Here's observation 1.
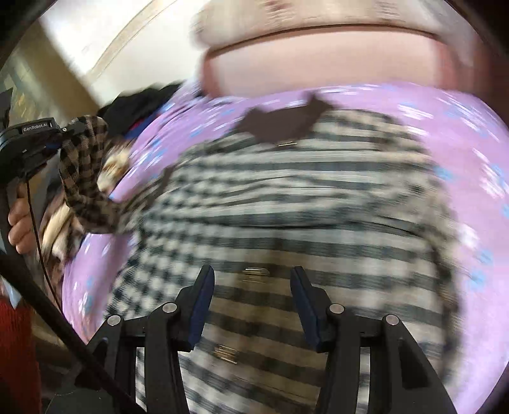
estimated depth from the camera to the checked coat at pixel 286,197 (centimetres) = 22.3
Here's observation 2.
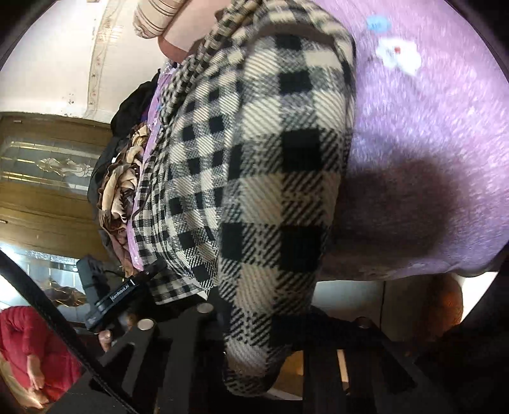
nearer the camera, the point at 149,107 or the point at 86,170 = point at 149,107
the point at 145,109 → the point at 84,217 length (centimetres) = 77.0
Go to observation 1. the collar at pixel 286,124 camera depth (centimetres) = 28.5
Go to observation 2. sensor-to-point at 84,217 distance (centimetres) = 91.1
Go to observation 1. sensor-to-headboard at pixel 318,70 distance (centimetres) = 37.1
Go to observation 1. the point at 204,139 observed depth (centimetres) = 40.4
